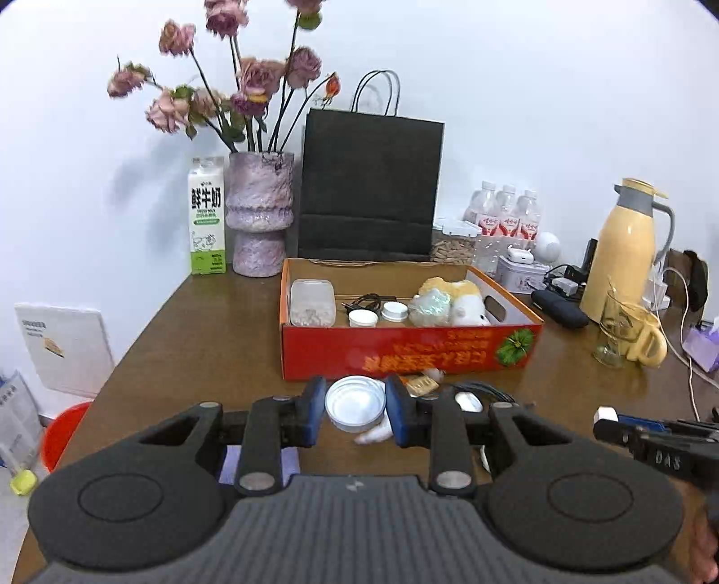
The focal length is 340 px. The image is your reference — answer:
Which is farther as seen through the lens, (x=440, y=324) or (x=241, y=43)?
(x=241, y=43)

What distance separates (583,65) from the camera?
58.0cm

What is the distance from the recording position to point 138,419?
10.60 inches

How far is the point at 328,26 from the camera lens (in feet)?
1.728

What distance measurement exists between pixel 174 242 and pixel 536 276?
83.2 cm

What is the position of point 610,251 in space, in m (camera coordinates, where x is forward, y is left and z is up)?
(0.526, -0.508, 0.100)

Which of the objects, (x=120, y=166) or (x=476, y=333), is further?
(x=120, y=166)

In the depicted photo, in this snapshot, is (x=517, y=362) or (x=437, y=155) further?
(x=437, y=155)

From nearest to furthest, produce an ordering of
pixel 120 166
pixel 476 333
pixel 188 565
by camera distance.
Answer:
1. pixel 188 565
2. pixel 476 333
3. pixel 120 166

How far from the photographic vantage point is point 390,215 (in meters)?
0.614

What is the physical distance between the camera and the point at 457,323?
465 millimetres

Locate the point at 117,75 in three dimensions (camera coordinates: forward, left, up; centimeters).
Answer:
(34.9, 39.6, 37.3)

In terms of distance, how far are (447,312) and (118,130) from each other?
80.8cm

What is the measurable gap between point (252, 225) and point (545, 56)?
81.8 centimetres

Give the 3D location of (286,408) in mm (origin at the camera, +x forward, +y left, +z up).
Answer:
(101, 22, -34)

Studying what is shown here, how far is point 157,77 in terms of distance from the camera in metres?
0.522

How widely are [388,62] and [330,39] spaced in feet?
0.441

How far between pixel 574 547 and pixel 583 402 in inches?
16.35

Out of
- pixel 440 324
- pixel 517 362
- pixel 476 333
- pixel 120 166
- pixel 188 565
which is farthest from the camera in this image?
pixel 120 166

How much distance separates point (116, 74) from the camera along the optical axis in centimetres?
34.9

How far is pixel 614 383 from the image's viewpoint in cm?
38.4

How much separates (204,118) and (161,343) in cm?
37.4

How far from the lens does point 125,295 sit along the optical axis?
72.6cm
